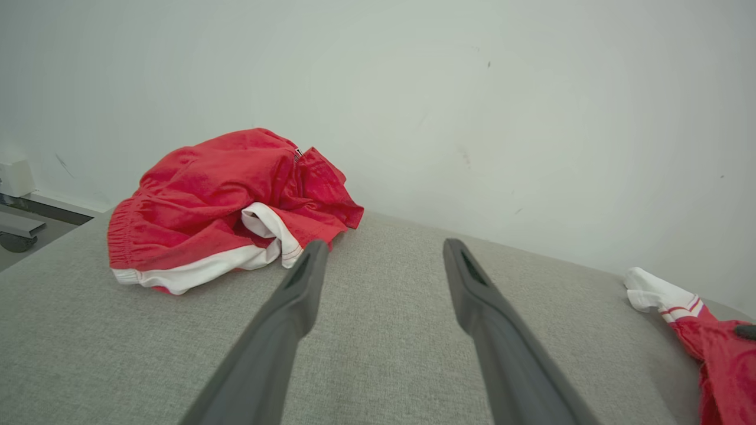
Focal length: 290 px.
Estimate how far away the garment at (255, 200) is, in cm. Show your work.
Actual size ~ 20.6 cm
Edge pixels: (108, 237), (345, 179)
Size in the image = sqrt((345 - 108)**2 + (237 - 179)**2) = 244 px
Distance = focal length * actual size / size in the image = 290 * 20.6 / 244 = 24.5 cm
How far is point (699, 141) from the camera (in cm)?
53.8
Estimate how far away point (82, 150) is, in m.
0.622
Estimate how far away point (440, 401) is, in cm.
19.3
